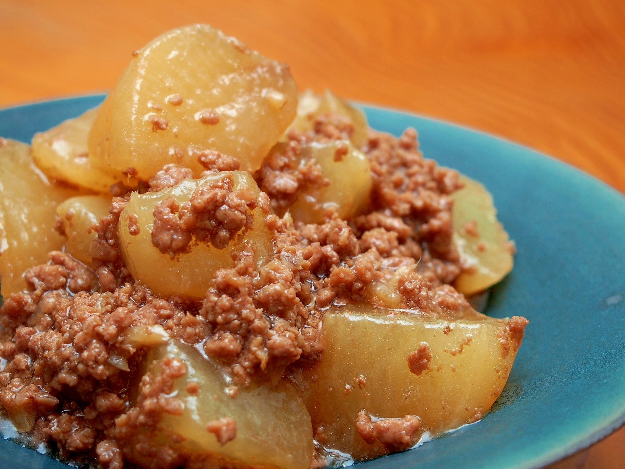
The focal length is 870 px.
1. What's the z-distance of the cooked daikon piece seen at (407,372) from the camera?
17.8 cm
